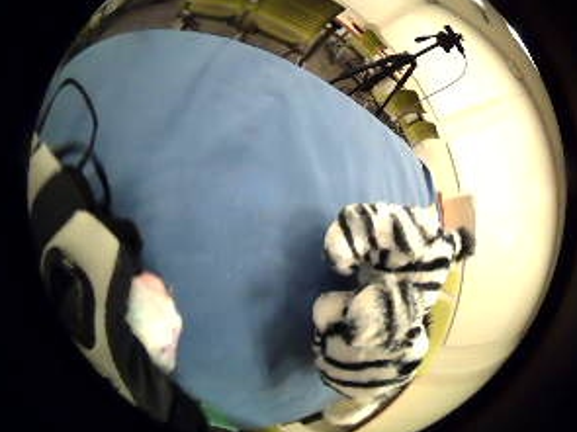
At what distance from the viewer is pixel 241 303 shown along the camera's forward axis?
72 mm

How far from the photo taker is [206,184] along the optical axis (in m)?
0.070

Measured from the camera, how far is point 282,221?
0.088m

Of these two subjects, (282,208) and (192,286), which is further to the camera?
(282,208)

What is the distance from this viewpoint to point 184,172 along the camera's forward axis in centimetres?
6.4

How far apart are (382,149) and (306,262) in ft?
0.587

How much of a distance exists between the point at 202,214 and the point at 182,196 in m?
0.014

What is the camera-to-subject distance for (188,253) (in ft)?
0.207

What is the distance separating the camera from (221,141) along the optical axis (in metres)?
0.074

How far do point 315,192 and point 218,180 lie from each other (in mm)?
64

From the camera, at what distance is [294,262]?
3.51 inches

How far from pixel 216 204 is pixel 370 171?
148 mm

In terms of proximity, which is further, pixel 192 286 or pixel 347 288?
pixel 347 288

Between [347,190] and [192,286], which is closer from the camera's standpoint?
[192,286]

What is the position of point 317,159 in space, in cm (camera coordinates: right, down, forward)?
(2.2, -4.3, 10.5)

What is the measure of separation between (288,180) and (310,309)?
0.294ft

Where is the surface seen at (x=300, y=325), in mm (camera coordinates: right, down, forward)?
(7, 76, 88)

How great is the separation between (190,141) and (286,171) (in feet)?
0.196

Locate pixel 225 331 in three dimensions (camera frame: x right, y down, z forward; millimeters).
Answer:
(-35, 65, 66)

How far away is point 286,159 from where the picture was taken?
0.093 metres

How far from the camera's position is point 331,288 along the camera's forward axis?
10.2cm
